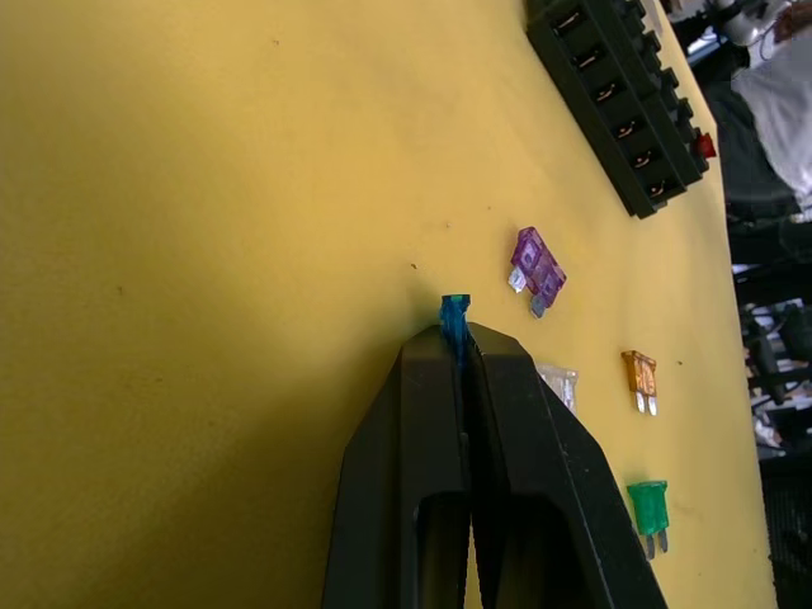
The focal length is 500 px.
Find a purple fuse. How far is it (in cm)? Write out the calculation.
Pixel: (536, 267)
Endpoints: (520, 230), (553, 303)
Size in pixels = √((553 - 520)² + (303 - 230)²) = 80 px
Physical size ≈ 2.2 cm
Depth = focal length × physical size / size in pixels = 500 × 2.2 / 80 = 13.8 cm
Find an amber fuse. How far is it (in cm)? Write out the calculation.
Pixel: (641, 378)
Endpoints: (638, 351), (641, 412)
Size in pixels = √((641 - 638)² + (412 - 351)²) = 61 px
Physical size ≈ 2.0 cm
Depth = focal length × physical size / size in pixels = 500 × 2.0 / 61 = 16.4 cm
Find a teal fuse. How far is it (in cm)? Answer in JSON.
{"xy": [453, 314], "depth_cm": 9.3}
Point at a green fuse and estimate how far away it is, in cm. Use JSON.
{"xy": [647, 509], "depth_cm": 14.1}
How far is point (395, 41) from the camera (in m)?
0.121
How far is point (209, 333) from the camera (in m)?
0.069
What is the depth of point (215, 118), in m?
0.079
